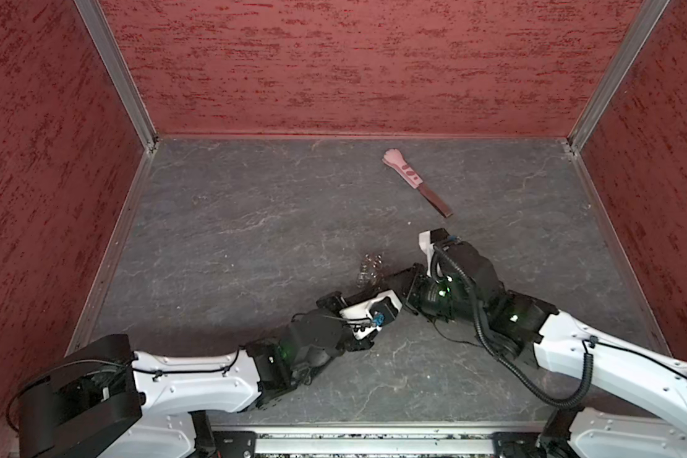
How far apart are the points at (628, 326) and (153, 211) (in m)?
1.077
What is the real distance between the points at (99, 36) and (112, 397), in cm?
84.5
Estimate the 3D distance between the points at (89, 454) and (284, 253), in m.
0.583
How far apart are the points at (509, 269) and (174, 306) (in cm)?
72.0
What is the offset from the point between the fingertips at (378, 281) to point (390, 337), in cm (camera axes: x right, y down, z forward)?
3.2, 13.3, 10.1
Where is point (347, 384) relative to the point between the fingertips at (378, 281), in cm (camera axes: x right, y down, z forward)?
-5.3, 20.2, 4.7
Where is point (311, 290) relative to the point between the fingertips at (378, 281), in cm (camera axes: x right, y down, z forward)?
-12.9, 5.7, 16.5
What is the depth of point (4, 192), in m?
0.739
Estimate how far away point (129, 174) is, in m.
1.201
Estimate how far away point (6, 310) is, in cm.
74.4
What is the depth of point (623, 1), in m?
0.973
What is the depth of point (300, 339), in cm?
58.9
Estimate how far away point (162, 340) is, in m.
0.880
